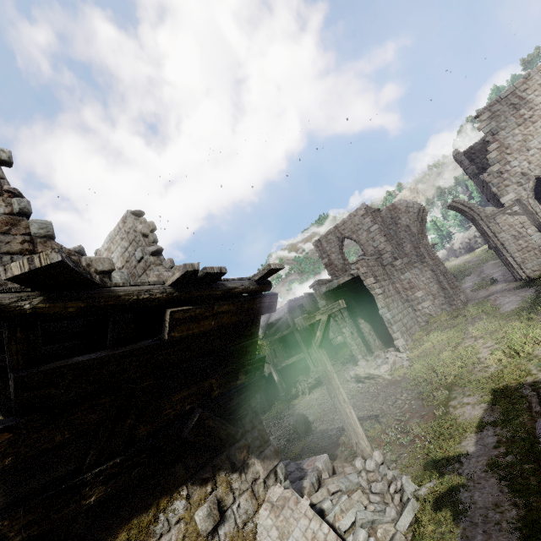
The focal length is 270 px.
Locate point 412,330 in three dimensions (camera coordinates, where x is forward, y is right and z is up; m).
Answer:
(18.64, 9.76, -4.17)

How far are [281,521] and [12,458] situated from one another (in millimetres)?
4775

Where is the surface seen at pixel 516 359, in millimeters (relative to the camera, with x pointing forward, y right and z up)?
(9250, 8426, -3050)

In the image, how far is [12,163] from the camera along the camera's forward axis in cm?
537

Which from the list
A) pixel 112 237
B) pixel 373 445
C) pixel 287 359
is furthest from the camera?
pixel 287 359

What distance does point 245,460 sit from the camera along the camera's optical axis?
223 inches

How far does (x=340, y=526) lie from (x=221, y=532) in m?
2.69

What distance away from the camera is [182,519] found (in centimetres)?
437

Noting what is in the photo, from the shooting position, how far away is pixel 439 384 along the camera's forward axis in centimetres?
1061

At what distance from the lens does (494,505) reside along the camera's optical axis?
496 cm

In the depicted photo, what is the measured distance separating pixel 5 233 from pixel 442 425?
11294 millimetres

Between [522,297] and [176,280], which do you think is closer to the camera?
[176,280]

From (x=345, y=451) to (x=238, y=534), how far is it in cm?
606

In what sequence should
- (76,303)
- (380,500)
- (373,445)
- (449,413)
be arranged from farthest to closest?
(373,445)
(449,413)
(380,500)
(76,303)

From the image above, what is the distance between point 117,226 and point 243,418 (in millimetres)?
7955

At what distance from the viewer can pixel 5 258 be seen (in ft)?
14.7

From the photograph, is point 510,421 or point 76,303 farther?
point 510,421

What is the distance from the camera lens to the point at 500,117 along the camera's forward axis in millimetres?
17578

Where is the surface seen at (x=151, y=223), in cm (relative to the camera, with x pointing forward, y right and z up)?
(918, -403, 159)

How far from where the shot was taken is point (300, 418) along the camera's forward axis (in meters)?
13.6

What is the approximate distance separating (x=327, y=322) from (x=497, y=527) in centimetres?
448

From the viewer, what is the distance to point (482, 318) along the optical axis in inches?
583

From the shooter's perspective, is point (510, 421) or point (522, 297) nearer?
point (510, 421)
